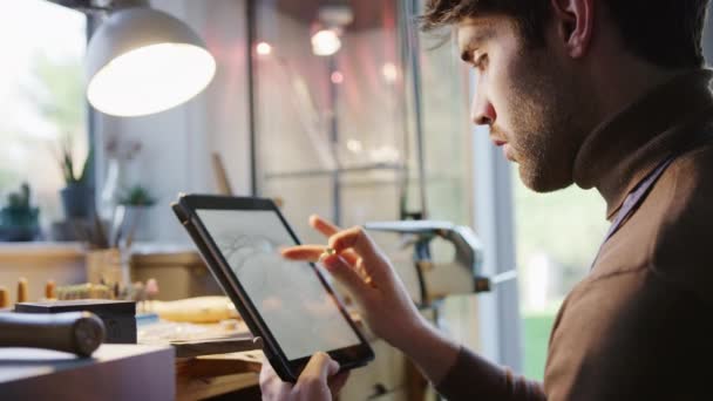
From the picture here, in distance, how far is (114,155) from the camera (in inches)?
77.4

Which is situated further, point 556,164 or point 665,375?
point 556,164

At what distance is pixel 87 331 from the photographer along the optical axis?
53 centimetres

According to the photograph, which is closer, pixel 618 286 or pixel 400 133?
pixel 618 286

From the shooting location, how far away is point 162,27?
103 centimetres

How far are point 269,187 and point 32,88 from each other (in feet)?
3.65

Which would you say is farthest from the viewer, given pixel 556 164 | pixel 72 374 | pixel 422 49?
pixel 422 49

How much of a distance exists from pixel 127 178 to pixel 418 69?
1075 mm

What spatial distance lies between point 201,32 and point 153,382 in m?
1.79

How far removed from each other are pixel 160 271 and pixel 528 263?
161 cm

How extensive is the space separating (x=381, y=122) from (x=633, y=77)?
8.39 feet

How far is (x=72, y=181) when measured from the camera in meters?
1.64

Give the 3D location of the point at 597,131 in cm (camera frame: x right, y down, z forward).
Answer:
(28, -8, 79)

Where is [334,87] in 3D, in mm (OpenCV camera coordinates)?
(-106, -551, 3256)

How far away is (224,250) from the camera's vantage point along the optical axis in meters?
0.88

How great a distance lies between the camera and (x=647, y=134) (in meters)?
0.76

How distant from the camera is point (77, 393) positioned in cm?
49

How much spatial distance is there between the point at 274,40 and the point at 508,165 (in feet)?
3.72

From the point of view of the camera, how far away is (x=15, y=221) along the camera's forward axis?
5.18ft

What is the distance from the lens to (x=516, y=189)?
2.69m

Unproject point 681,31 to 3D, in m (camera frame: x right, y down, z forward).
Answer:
(0.39, -0.20, 0.80)

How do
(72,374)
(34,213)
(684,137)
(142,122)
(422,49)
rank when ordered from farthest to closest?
(422,49), (142,122), (34,213), (684,137), (72,374)

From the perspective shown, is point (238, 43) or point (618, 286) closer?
point (618, 286)
